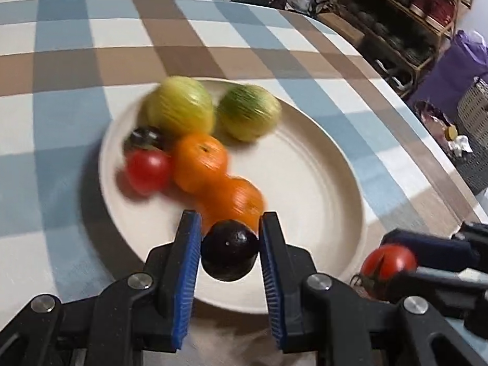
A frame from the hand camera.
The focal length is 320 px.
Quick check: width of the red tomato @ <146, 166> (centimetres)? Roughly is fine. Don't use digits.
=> Three centimetres.
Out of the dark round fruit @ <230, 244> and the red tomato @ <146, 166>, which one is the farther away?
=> The red tomato.
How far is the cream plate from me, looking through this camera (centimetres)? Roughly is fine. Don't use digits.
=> Twenty-seven centimetres.
